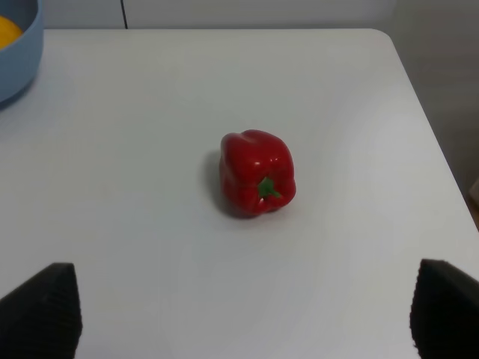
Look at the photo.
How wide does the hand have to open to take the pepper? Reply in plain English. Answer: roughly 0.073 metres
